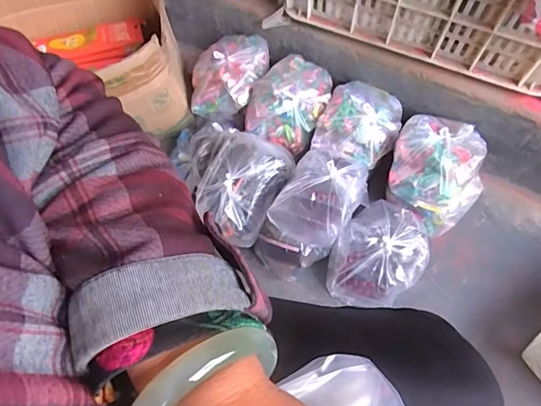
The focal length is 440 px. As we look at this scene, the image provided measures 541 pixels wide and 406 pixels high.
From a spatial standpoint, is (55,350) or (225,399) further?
(55,350)

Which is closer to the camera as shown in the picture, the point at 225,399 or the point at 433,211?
the point at 225,399

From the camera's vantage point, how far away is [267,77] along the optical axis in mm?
814

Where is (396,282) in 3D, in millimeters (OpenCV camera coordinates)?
(209, 132, 732)

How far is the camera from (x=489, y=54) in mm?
705

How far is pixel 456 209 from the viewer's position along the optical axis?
783 mm

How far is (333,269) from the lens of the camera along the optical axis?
0.781 m

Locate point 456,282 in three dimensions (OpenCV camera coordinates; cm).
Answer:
(34.2, 14.7, 80.8)

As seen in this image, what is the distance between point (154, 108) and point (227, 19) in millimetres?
248

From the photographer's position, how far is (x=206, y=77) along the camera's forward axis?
0.840m

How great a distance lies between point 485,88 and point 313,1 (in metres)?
0.329

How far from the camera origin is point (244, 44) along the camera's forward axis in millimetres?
857

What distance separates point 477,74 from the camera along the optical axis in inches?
29.25

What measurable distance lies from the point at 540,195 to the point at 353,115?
0.438 m

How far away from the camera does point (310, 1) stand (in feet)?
2.487

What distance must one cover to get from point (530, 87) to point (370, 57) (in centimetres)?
26.9

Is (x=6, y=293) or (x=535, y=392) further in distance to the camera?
(x=535, y=392)

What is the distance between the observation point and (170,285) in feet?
0.614

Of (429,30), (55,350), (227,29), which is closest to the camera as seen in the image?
(55,350)

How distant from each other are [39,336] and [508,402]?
778 mm

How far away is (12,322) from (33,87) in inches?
4.69

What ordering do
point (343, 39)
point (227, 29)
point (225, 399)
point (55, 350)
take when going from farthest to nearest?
point (227, 29) > point (343, 39) > point (55, 350) > point (225, 399)

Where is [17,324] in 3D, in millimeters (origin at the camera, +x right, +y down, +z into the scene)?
(-98, 47, 171)
